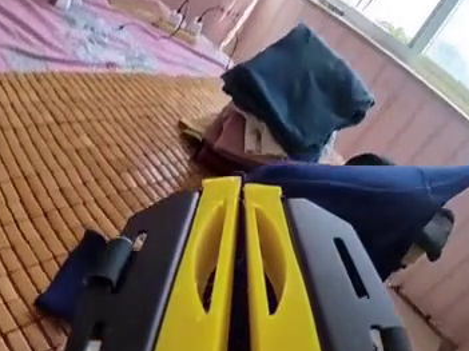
<question>Estimate the dark garment at [299, 87]'s real width, not how big it looks in the image.
A. 4.1 inches
B. 2.8 inches
C. 6.1 inches
D. 8.9 inches</question>
<answer>D. 8.9 inches</answer>
<question>I'd like the distance from the camera to the dark garment at [299, 87].
A. 29.8 inches
B. 105.0 inches
C. 15.9 inches
D. 55.9 inches</question>
<answer>A. 29.8 inches</answer>
